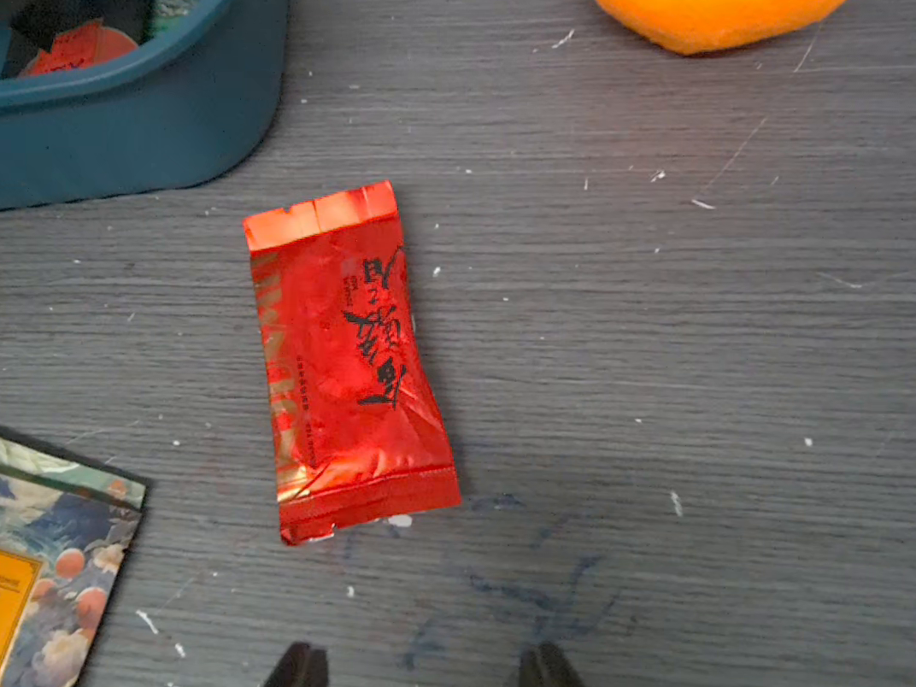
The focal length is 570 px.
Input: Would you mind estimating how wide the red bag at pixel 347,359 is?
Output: 48 millimeters
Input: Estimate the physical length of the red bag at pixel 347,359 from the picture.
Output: 101 millimeters
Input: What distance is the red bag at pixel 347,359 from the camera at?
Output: 177 millimeters
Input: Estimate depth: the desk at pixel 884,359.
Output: 169 millimeters
